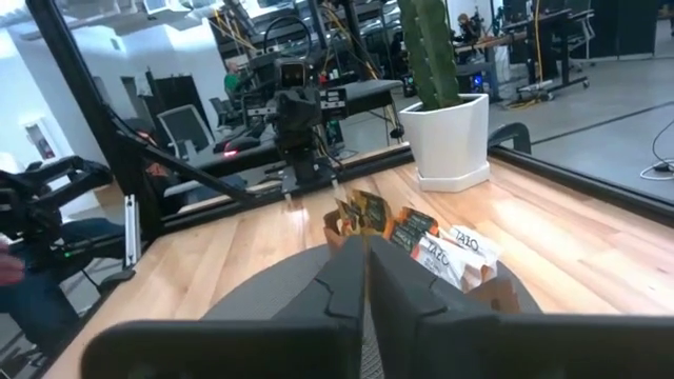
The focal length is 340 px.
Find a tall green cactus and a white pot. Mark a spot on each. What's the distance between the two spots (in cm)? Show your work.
Tall green cactus: at (429, 46), depth ≈ 52.5 cm
White pot: at (445, 132), depth ≈ 53.5 cm
Offset across the image ≈ 13.4 cm
Depth offset = 53.5 - 52.5 = 1.0 cm
Total distance = √(offset across the image² + depth offset²) = √(13.4² + 1.0²) = 13.4 cm
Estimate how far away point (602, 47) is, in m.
4.851
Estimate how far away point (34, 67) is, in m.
3.848
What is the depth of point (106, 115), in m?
0.666
